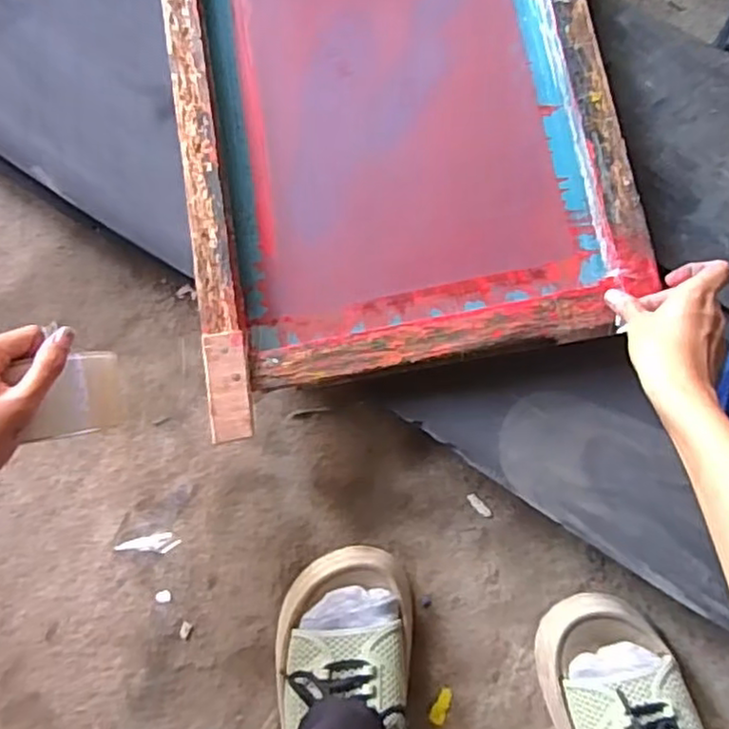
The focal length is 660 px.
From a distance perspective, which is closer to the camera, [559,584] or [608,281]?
[608,281]

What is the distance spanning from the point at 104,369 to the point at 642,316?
1.212 ft

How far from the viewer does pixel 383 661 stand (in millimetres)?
521

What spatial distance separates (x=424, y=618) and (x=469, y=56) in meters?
0.478

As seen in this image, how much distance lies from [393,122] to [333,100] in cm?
5.7

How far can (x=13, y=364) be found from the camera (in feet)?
1.333

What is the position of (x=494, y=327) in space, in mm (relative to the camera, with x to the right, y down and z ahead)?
(101, -32, 506)

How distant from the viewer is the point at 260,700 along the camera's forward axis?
0.573m

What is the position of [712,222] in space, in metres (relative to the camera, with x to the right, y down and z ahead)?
(0.287, -0.119, 0.527)

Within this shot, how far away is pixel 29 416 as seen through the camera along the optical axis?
39.7 cm

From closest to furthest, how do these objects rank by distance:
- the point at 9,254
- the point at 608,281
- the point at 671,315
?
the point at 671,315
the point at 608,281
the point at 9,254

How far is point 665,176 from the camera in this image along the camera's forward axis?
0.529 meters

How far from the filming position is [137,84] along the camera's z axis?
0.566 m

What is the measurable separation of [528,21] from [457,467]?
395mm

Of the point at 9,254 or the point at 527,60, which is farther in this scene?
the point at 9,254

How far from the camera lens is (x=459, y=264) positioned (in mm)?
550

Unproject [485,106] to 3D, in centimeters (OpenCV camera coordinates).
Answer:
(10.6, -22.7, 54.6)

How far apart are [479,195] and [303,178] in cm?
15.2

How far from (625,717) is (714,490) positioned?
0.226 m

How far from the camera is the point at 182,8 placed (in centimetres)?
52.9

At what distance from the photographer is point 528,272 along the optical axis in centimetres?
53.5

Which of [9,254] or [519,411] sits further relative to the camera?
[9,254]

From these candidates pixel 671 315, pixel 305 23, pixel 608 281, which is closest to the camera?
pixel 671 315
